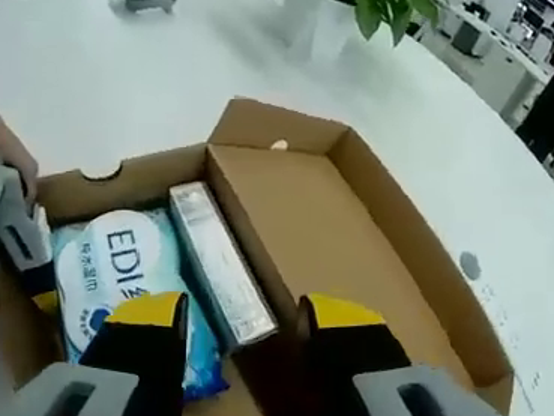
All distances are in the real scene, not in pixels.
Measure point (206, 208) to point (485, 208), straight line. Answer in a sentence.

They're about 0.440 m apart.

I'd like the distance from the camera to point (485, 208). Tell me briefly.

Around 0.428 m.

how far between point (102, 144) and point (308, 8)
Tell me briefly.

~0.386 m

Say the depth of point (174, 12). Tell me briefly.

0.505 m, roughly.

